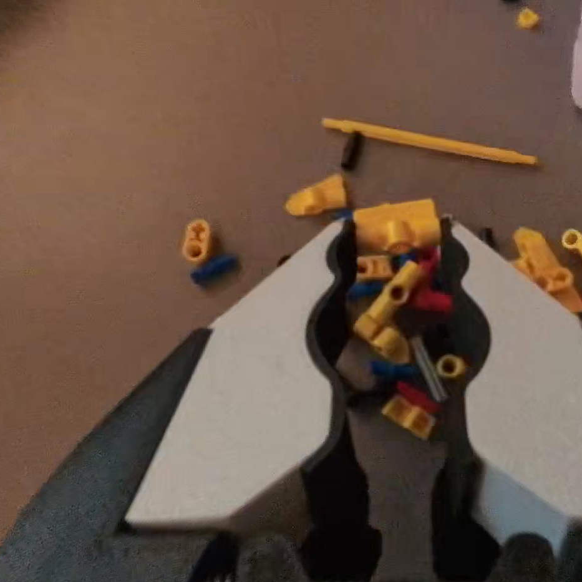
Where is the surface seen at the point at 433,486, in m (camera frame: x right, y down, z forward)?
(0.048, 0.062, 0.156)

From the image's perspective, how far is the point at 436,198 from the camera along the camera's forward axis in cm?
18.8

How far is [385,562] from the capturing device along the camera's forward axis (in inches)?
5.95

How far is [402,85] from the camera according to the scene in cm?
20.5

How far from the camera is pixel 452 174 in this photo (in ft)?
0.625

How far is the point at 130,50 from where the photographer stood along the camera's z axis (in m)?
0.221

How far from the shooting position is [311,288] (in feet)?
0.348

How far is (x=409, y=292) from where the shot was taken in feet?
0.547

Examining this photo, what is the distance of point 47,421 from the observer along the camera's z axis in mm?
177

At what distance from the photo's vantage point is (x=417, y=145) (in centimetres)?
19.4
